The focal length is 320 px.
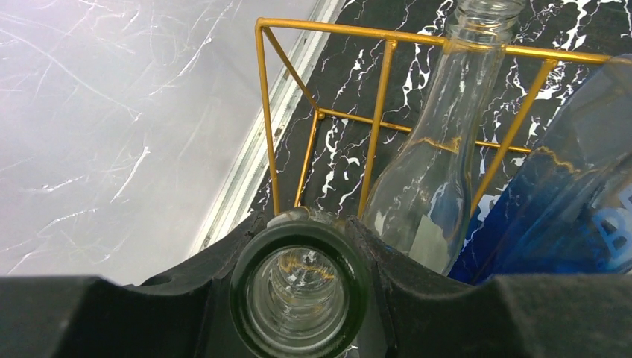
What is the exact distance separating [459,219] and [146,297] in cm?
21.2

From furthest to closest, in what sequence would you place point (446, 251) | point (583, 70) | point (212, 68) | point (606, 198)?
1. point (583, 70)
2. point (212, 68)
3. point (446, 251)
4. point (606, 198)

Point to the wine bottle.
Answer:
[298,297]

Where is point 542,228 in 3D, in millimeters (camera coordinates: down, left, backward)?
(27, -133, -182)

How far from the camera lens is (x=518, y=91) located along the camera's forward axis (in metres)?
0.36

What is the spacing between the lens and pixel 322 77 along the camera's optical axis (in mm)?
408

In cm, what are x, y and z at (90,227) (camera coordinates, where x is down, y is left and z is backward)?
(3.9, 19.0, -27.6)

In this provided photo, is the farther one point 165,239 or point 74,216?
point 165,239

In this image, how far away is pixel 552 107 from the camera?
1.147 ft

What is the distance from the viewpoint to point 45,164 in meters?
0.21

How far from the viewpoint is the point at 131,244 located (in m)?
0.34

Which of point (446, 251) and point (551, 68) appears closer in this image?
point (551, 68)

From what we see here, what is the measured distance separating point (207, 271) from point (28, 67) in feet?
0.61

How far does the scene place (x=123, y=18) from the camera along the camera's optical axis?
0.715 ft

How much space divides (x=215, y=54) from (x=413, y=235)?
25.1cm

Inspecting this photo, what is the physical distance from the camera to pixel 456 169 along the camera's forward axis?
0.19m

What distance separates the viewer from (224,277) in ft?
0.28

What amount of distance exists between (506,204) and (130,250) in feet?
1.16
